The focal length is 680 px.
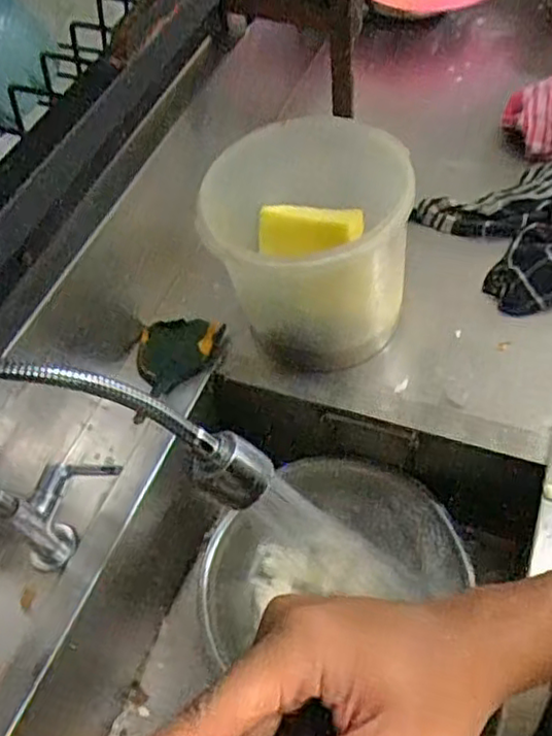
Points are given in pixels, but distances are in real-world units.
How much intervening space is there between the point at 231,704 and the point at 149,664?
1.972ft

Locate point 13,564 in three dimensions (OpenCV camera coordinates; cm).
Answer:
(-24.7, 18.4, 66.8)

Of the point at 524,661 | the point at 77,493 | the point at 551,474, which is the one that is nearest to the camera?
the point at 524,661

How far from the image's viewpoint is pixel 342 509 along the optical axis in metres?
0.750

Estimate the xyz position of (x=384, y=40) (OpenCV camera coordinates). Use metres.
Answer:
(0.174, -0.525, 1.046)

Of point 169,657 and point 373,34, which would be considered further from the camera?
point 373,34

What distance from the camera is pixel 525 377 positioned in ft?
2.301

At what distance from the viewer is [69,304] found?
0.766 metres

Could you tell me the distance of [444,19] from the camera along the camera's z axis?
1056 mm

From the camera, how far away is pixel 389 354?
0.760 metres

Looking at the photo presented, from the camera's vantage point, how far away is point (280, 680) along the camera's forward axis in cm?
24.6

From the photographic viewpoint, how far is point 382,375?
29.19 inches

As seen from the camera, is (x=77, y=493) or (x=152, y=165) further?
(x=152, y=165)

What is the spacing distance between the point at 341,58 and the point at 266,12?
0.388 feet

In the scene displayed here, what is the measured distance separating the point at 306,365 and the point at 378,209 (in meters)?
0.192

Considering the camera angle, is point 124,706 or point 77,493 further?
point 124,706

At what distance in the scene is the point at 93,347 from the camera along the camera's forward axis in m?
0.781

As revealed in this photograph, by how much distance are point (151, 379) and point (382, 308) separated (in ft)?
0.888

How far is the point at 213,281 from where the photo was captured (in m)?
0.841

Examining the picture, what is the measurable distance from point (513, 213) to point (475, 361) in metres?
0.217

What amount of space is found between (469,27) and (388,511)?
2.785ft

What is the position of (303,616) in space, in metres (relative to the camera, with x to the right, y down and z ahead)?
(0.010, 0.092, 0.258)

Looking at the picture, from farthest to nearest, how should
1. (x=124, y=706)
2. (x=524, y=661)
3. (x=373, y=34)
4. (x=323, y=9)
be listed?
1. (x=373, y=34)
2. (x=323, y=9)
3. (x=124, y=706)
4. (x=524, y=661)
